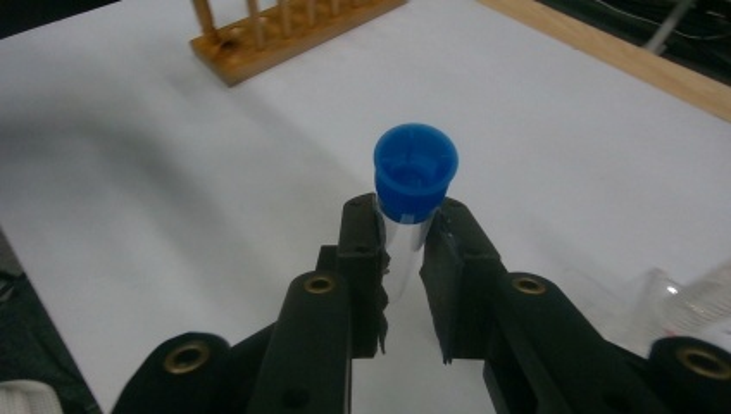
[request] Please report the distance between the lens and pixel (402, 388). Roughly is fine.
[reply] 0.21 meters
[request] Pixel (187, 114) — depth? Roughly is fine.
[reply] 0.32 meters
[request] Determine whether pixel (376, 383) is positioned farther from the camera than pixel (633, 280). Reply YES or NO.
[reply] NO
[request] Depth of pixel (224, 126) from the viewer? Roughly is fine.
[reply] 0.31 meters
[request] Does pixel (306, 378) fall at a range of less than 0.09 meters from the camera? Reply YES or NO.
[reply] YES
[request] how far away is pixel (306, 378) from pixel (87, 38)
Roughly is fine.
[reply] 0.47 meters
